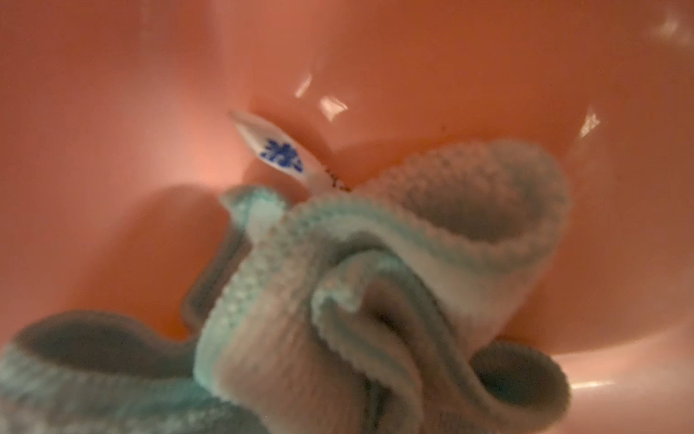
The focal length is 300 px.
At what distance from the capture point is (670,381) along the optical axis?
78mm

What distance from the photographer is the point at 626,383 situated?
0.084 metres

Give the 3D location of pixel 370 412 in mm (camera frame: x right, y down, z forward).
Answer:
(5, 40, 68)

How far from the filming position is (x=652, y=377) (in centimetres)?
8.0

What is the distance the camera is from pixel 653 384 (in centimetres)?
8.0

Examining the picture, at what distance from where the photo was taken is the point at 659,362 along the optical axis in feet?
0.257

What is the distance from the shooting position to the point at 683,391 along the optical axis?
0.077 meters

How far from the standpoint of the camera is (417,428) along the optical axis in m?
0.065

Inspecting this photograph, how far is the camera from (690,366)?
2.95 inches

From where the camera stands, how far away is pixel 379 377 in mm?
66
